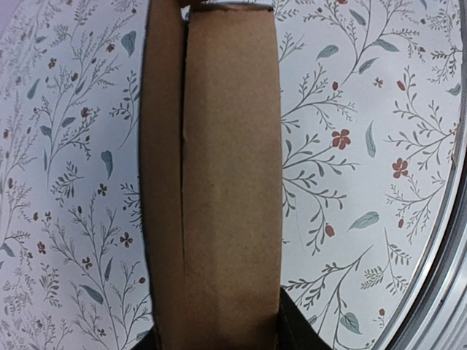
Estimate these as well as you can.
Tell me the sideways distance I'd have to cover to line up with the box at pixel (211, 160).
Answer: Left: 0.006 meters
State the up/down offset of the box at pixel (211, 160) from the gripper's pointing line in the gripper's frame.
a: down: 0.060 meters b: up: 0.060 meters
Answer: b
